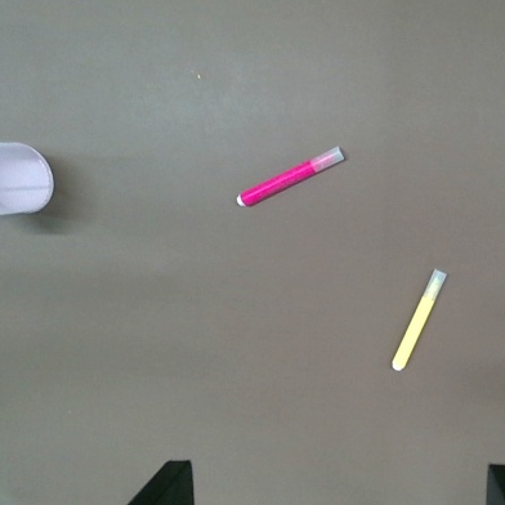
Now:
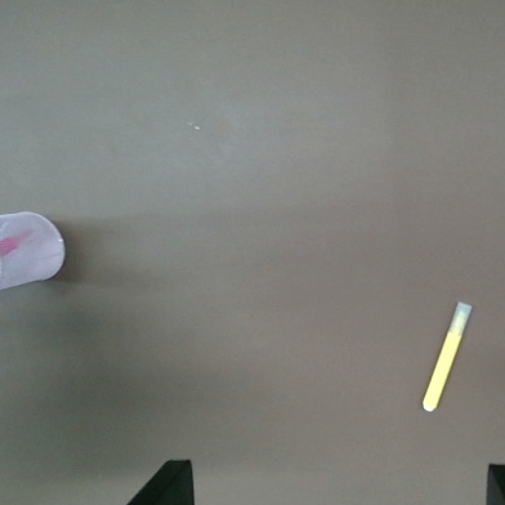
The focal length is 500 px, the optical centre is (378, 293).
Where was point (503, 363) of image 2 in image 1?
[470, 331]
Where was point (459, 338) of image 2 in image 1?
[431, 303]
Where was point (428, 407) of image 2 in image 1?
[396, 367]
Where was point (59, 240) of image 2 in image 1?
[49, 174]
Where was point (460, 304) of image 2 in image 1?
[436, 271]
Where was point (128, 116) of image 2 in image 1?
[129, 57]
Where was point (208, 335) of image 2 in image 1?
[190, 281]
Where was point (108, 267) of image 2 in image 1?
[97, 205]
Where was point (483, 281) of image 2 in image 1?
[459, 251]
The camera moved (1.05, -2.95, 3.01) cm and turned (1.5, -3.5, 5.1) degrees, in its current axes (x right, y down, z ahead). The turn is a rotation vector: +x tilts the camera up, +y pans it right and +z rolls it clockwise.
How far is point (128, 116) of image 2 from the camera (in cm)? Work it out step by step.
In image 1: (129, 57)
Lens distortion: small
Without the rotation = (129, 57) rotated by (-1.5, 3.5, -5.1) degrees = (150, 100)
Shift in x = 150 - 128 = 22 px
Pixels from centre = 150 - 378 = -228 px
Depth = (focal length × move right - pixels from centre × move ahead) / shift = (500 × 1.05 - (-228) × 3.01) / 22 = (525 - (-686.28)) / 22 = 1211.28 / 22 = 55.1 cm
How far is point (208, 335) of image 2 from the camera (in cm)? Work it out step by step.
In image 1: (190, 281)
Lens distortion: small
Without the rotation = (190, 281) rotated by (-1.5, 3.5, -5.1) degrees = (224, 309)
Shift in y = 309 - 335 = -26 px
Pixels from centre = 309 - 293 = 16 px
Depth = (focal length × move down - pixels from centre × move ahead) / shift = (500 × (-2.95) - 16 × 3.01) / (-26) = (-1475 - 48.16) / (-26) = -1523.16 / (-26) = 58.6 cm
